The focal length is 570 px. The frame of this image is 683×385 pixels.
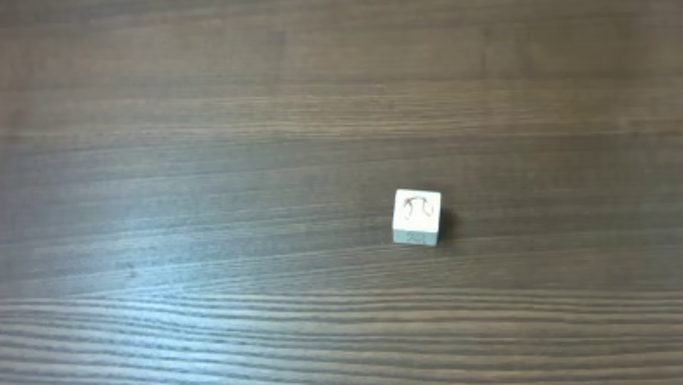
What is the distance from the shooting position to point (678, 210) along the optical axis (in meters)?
0.38

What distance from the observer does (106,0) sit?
51.4cm

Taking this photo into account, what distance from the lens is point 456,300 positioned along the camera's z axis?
37.5 centimetres

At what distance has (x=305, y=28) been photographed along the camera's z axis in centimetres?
48.0

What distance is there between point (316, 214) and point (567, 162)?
190 mm

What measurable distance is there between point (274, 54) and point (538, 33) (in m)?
0.22

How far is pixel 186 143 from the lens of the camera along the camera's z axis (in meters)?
0.45

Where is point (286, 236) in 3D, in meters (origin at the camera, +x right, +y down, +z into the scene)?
(-0.037, 0.032, 0.408)

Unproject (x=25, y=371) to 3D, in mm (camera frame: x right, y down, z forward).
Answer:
(-206, 119, 394)

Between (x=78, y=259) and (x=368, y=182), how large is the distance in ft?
0.69

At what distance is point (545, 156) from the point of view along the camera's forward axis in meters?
0.41

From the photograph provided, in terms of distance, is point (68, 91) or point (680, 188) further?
point (68, 91)

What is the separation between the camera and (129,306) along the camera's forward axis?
403mm

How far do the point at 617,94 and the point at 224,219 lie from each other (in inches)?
12.43

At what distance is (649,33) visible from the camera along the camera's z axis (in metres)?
0.44

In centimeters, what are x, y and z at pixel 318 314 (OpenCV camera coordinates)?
(-1.5, 8.3, 38.3)

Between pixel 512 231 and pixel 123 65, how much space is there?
33.5 centimetres

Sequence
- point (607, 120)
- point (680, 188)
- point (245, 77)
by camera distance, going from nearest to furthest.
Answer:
point (680, 188)
point (607, 120)
point (245, 77)

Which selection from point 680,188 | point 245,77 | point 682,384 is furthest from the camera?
point 245,77

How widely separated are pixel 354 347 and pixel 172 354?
121mm

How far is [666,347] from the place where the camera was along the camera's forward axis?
0.34 metres

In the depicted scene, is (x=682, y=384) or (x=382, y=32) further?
(x=382, y=32)

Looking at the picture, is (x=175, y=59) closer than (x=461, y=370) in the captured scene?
No
